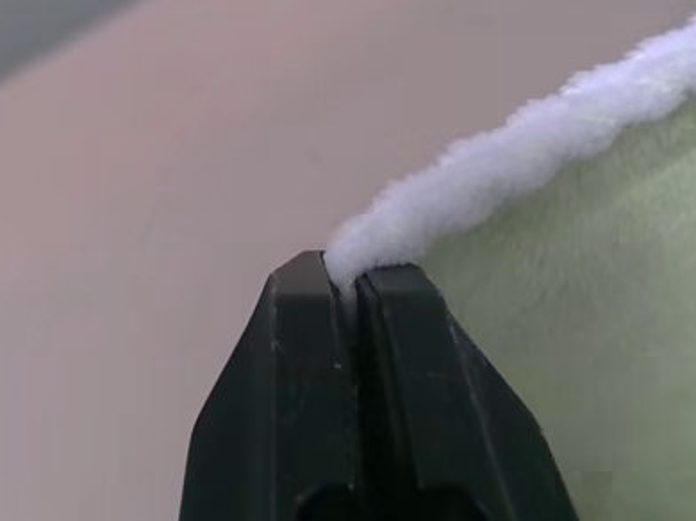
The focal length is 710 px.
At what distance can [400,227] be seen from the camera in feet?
0.334

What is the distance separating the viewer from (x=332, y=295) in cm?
8.1

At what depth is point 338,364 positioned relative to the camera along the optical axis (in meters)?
0.070

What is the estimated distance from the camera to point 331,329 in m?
0.074

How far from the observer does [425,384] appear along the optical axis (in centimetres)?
6.9

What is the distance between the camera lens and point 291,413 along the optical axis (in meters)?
0.064

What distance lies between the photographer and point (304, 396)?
0.066 meters

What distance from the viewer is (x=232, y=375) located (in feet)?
0.231

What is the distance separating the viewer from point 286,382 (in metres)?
0.067
